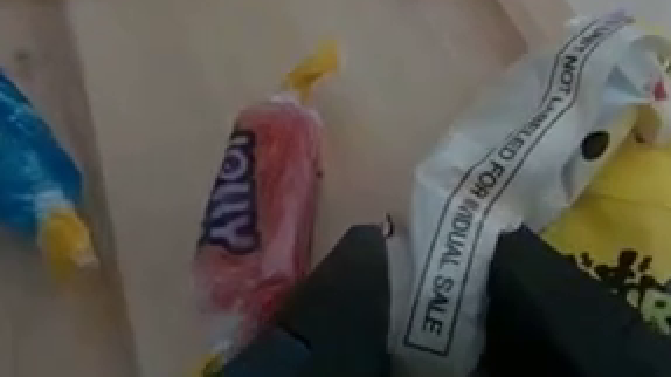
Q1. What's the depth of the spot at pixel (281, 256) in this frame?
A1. 0.104 m.

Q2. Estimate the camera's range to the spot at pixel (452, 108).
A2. 0.132 m.

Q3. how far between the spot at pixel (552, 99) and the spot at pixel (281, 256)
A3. 0.043 m.

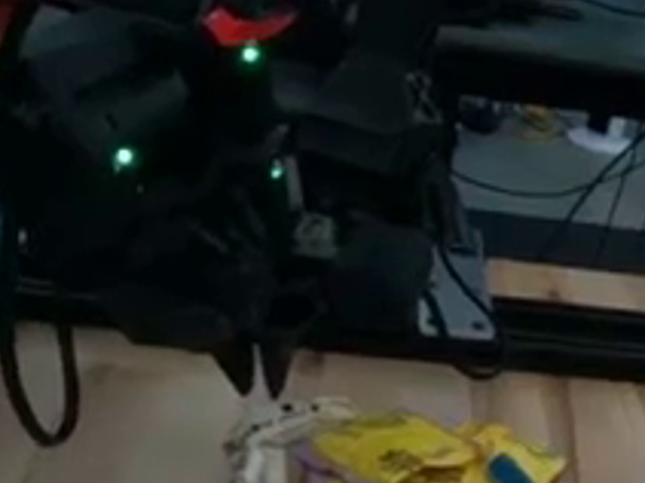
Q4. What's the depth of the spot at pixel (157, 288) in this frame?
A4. 0.437 m.

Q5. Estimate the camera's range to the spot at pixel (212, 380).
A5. 0.616 m.

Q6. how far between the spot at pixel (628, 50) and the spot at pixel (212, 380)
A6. 0.559 m.

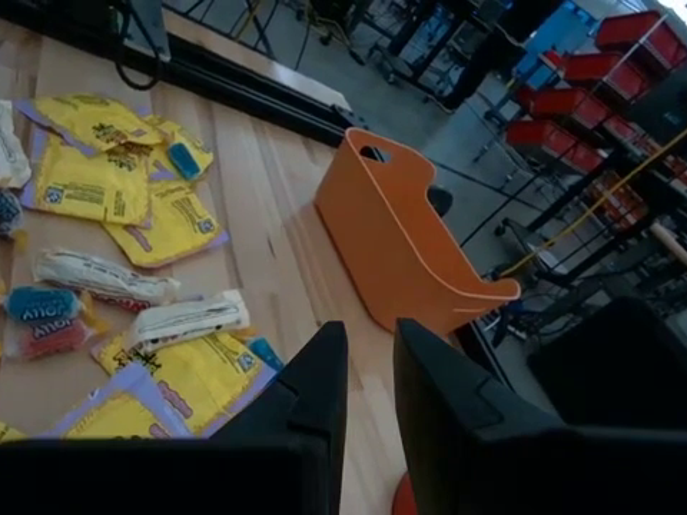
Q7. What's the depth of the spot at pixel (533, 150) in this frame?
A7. 4.009 m.

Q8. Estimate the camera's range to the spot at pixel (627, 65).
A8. 3.593 m.

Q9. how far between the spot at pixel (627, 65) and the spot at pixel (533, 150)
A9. 0.866 m.

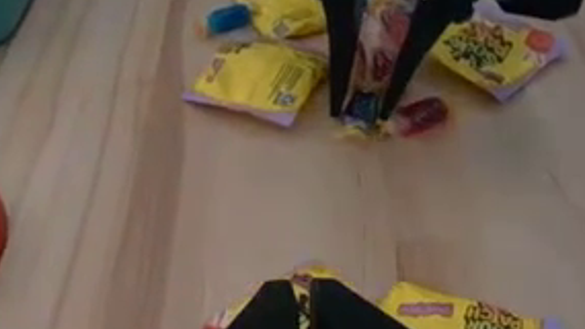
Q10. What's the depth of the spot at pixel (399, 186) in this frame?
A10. 0.359 m.

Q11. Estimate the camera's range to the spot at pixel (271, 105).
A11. 0.398 m.

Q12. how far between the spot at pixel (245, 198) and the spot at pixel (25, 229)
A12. 0.118 m.

